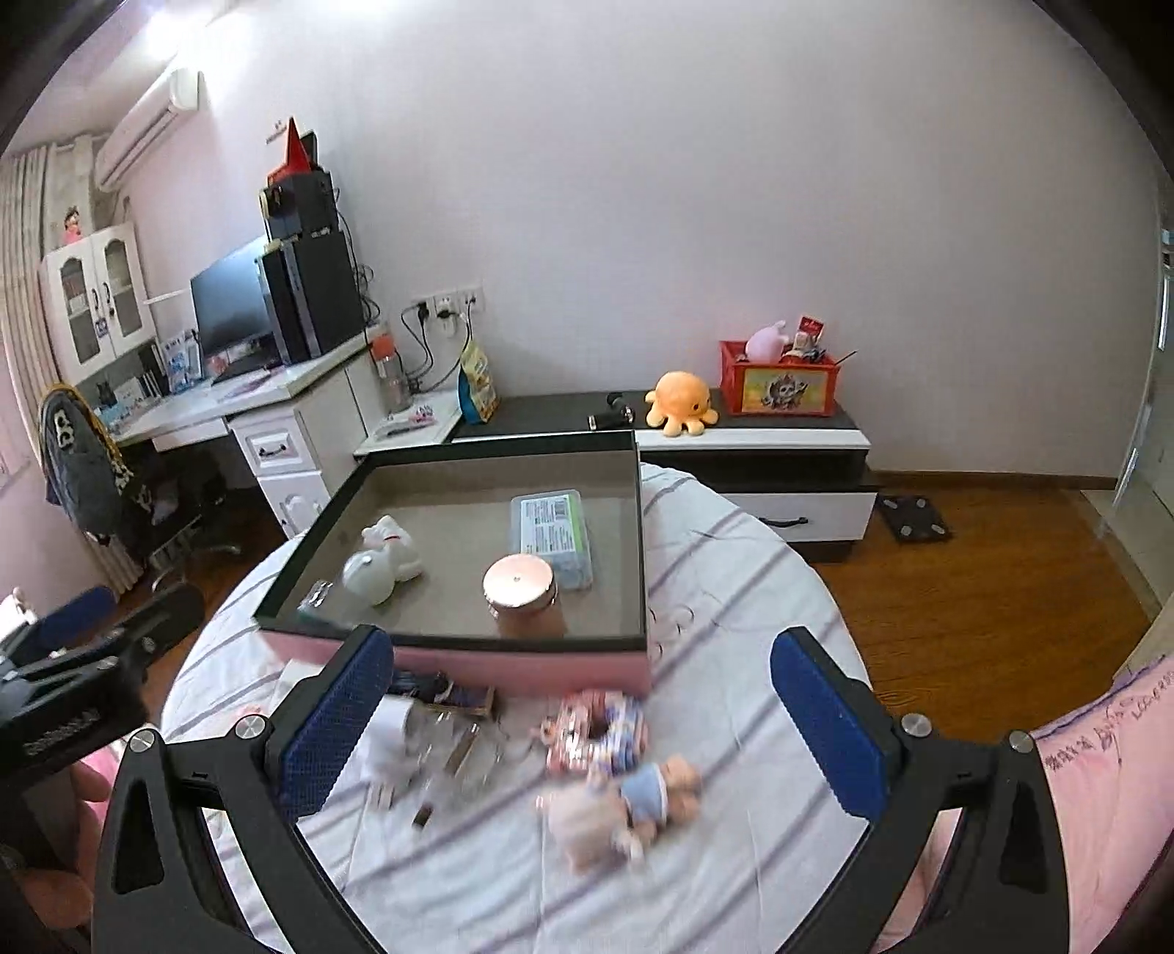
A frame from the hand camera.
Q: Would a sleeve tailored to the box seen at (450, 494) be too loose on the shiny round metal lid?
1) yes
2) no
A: 1
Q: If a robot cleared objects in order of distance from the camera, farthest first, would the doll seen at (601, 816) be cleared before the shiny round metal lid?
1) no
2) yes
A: 1
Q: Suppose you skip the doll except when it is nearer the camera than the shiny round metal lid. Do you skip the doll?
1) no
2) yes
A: 1
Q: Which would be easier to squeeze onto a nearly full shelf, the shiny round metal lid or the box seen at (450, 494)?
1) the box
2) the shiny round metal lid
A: 2
